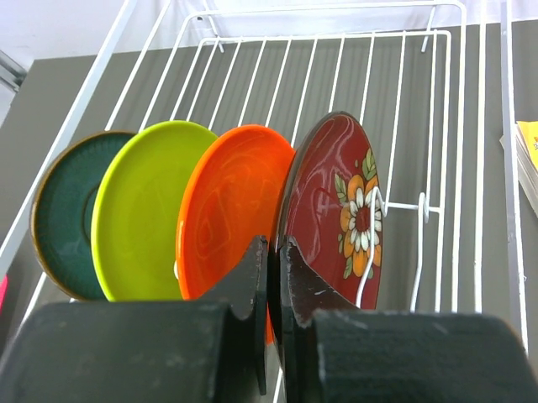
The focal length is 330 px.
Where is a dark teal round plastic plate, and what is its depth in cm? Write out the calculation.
Pixel: (62, 207)
Edges: (62, 289), (89, 137)
Size in pixels = sqrt((89 - 62)**2 + (289 - 137)**2) = 154 px
Real size ~ 10.4 cm
Depth = focal length * real size / size in pixels = 330 * 10.4 / 154 = 22.3 cm
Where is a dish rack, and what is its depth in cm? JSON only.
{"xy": [311, 87], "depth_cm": 35.7}
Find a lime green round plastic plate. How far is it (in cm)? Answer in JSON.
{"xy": [140, 191], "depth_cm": 20.1}
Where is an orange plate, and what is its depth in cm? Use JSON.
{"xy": [230, 203], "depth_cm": 20.2}
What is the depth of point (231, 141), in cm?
19.3
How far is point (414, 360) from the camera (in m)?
0.030
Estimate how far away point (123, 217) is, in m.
0.190
